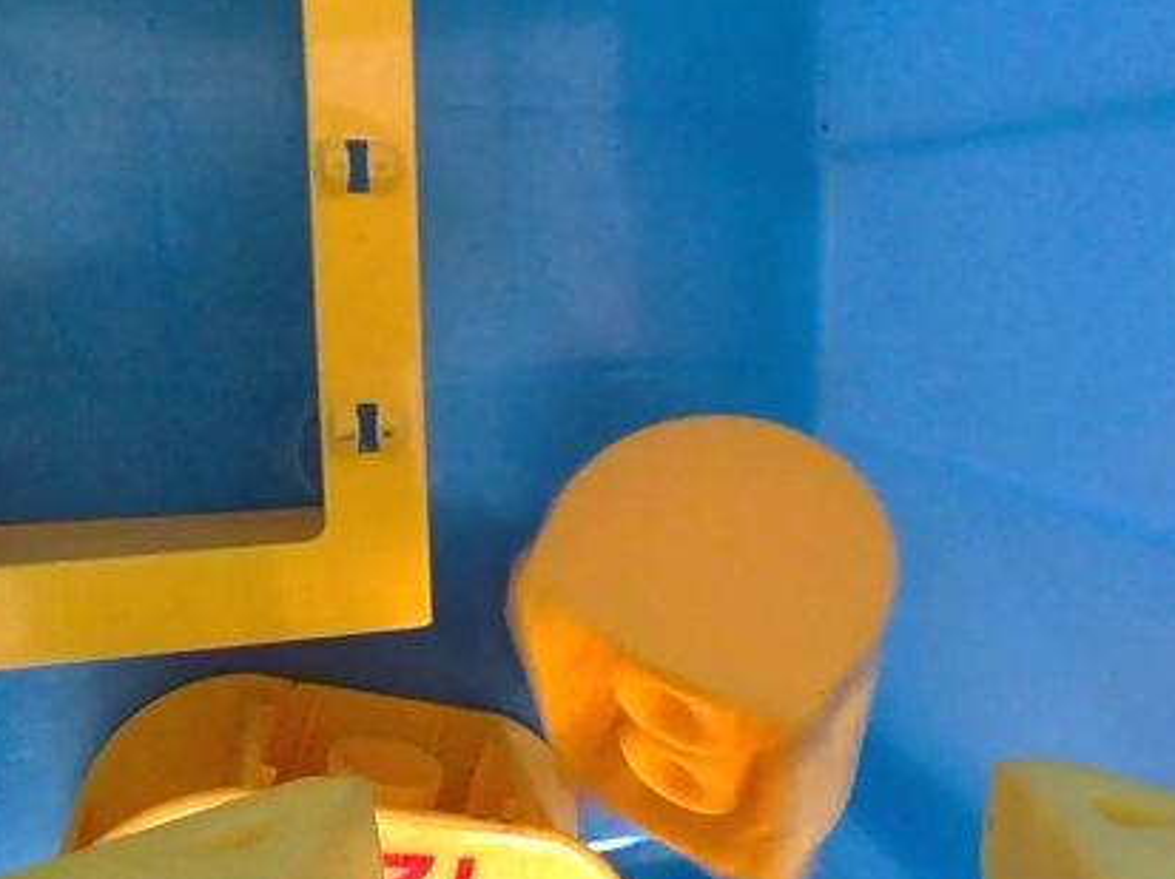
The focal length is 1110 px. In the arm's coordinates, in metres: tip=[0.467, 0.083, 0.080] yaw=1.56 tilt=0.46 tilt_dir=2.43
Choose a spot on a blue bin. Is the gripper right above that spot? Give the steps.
Blue bin: at (1048, 112)
Going straight down, the gripper lands at: (609, 717)
Error right in the picture: about 0.043 m
Error up in the picture: about 0.060 m
Picture right, in the arm's axes = (cos(yaw), sin(yaw)) = (cos(1.56), sin(1.56)) = (0.011, 1.000)
Picture up, in the arm's axes = (-sin(yaw), cos(yaw)) = (-1.000, 0.011)
Move = error right * picture right + error up * picture up = 0.043 * (0.011, 1.000) + 0.060 * (-1.000, 0.011) = (-0.060, 0.044) m
Goal = tip + move = (0.467, 0.083) + (-0.060, 0.044) = (0.407, 0.127) m
Distance to move = sqrt((-0.060)^2 + 0.044^2) = 0.074 m
Lined up (within 0.02 m)? 0.074 >= 0.02, so no
